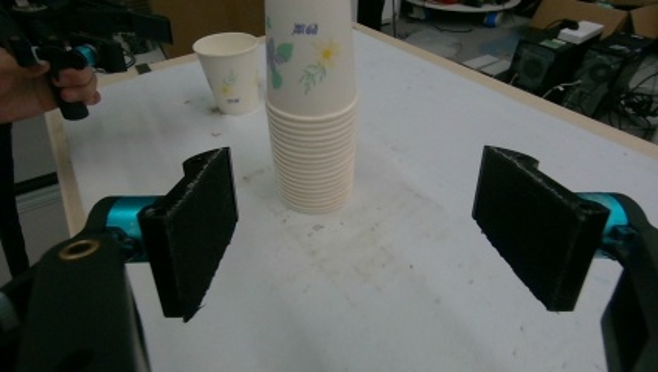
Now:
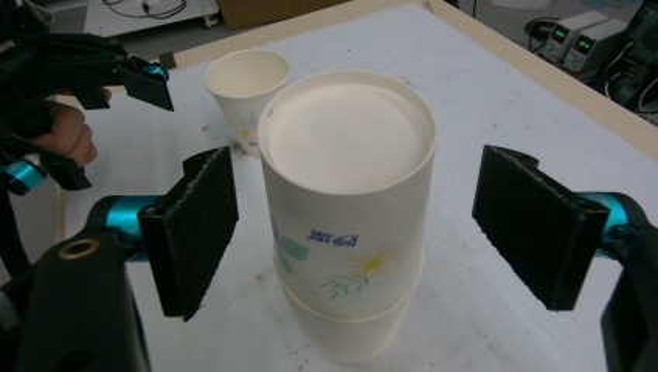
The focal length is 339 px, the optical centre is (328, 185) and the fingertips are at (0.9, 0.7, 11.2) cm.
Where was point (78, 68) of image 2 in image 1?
[99, 16]
